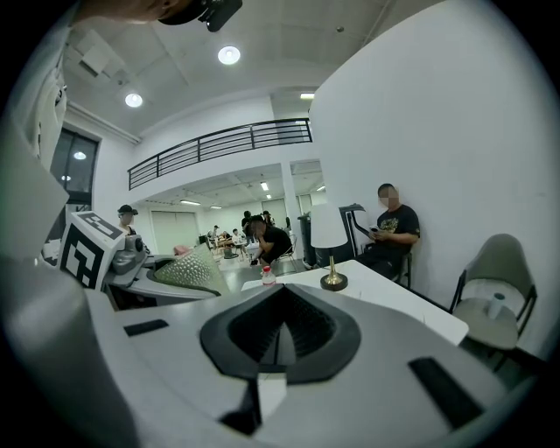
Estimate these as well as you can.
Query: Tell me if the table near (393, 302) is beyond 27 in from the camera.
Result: no
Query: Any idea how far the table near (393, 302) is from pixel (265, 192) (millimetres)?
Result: 5492 mm
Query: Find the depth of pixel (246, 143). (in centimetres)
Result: 296.3 cm
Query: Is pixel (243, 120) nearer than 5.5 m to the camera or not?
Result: yes
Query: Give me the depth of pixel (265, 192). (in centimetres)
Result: 548.5 cm
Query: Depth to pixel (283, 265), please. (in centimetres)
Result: 304.8 cm
